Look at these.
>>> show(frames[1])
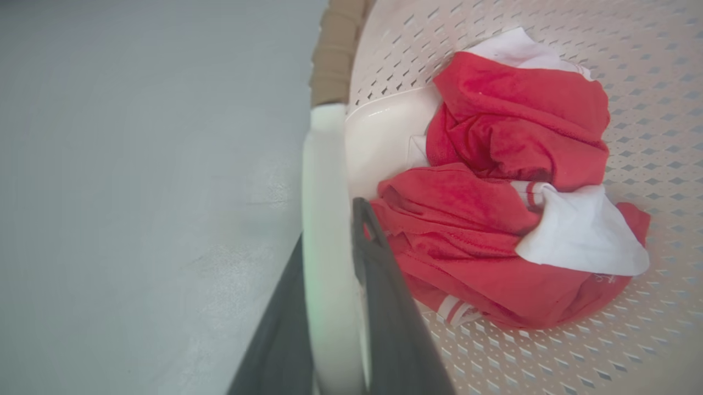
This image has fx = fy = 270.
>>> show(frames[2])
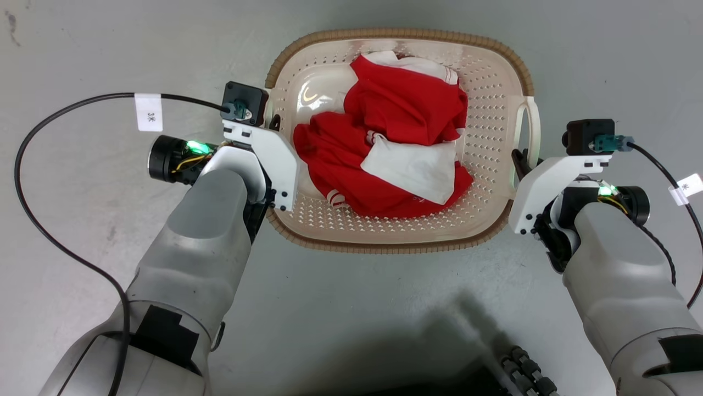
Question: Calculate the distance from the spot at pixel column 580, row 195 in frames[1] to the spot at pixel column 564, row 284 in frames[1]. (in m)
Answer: Roughly 0.066 meters.

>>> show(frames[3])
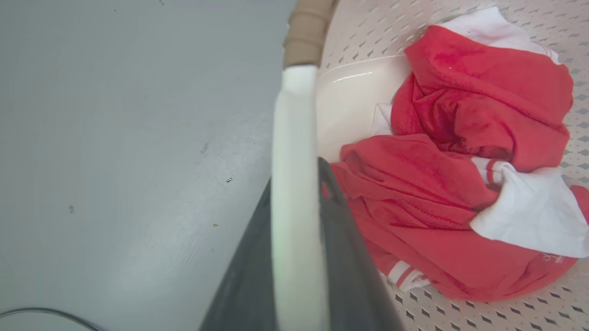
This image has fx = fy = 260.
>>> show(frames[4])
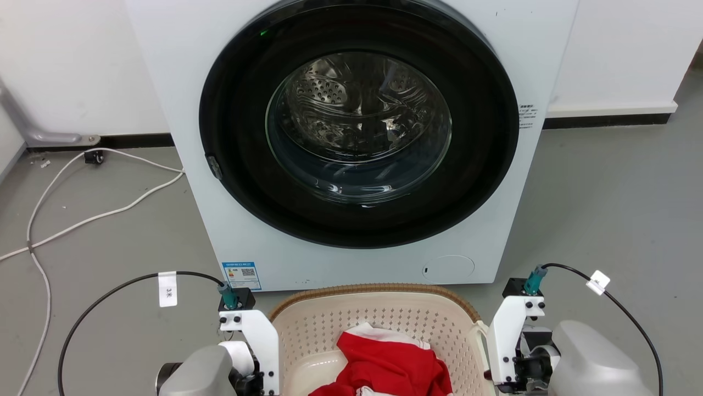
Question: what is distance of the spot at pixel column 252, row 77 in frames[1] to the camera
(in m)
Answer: Roughly 0.223 meters.

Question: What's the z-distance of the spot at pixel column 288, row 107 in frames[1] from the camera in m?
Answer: Roughly 0.230 meters.

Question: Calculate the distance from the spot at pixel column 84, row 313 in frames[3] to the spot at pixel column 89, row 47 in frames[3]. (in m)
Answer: Roughly 0.441 meters.

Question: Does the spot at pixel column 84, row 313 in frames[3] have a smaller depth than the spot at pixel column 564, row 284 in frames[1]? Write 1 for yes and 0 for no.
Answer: 0

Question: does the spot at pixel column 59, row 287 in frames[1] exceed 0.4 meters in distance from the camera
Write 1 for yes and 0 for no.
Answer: 0

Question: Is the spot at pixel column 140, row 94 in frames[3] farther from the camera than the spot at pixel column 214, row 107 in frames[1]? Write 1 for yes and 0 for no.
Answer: 1

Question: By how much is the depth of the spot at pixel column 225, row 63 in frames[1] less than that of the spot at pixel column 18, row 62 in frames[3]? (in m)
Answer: 0.227 meters.

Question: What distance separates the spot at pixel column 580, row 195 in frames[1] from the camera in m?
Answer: Roughly 0.183 meters.

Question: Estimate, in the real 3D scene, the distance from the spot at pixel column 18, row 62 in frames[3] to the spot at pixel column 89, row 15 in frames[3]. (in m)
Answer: Roughly 0.148 meters.

